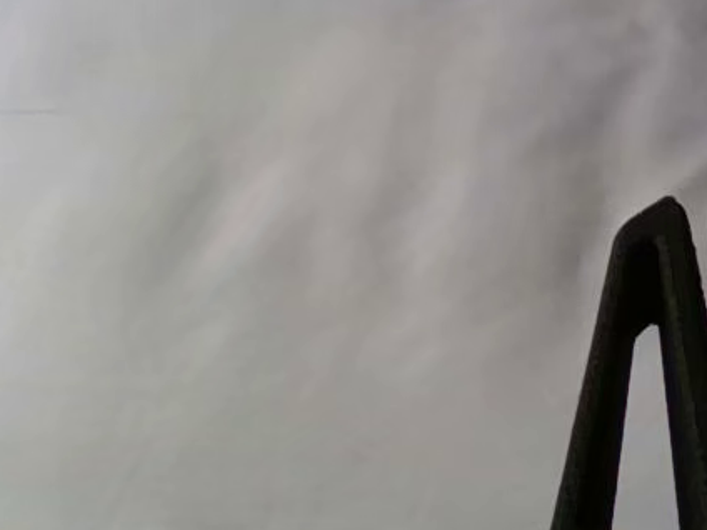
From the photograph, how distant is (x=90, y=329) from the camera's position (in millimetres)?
343

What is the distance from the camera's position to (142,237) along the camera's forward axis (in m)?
0.361

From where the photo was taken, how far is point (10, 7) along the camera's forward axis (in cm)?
42.8

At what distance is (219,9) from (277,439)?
0.599 feet

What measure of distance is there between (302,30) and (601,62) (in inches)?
4.38

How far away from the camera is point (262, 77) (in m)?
0.401

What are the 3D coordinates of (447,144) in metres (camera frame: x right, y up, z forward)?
(0.032, 0.042, 0.376)

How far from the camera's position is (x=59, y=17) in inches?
16.66

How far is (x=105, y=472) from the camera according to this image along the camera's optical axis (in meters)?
0.313

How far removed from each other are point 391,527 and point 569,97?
6.91 inches

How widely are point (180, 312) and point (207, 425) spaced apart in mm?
40

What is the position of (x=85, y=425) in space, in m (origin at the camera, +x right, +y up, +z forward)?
(-0.072, -0.045, 0.323)

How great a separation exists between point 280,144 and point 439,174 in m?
0.055

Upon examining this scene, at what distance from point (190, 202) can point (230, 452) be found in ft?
0.302

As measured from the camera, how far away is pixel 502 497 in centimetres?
29.9

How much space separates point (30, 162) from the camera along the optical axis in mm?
383

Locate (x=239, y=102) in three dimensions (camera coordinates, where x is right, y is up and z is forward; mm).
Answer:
(-38, 56, 393)

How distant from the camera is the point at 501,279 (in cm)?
34.1

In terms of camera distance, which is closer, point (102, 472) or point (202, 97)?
point (102, 472)
